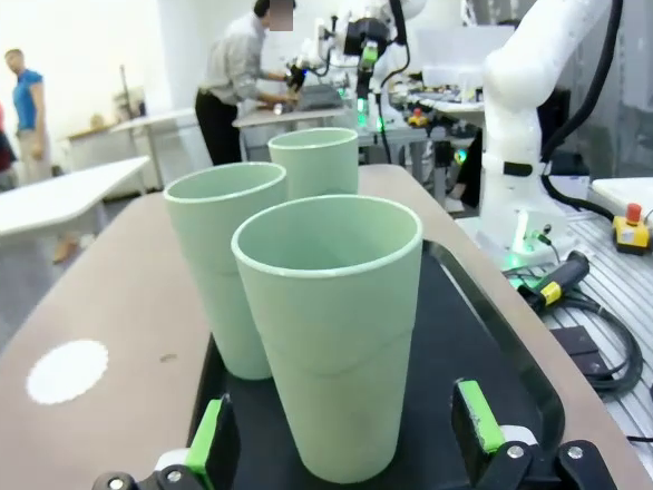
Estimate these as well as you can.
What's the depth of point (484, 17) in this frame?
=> Approx. 4335 mm
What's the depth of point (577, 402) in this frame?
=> Approx. 252 mm
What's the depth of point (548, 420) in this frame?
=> Approx. 237 mm
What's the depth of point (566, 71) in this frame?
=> Approx. 3189 mm
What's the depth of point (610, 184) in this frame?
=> Approx. 895 mm
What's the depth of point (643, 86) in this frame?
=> Approx. 2375 mm
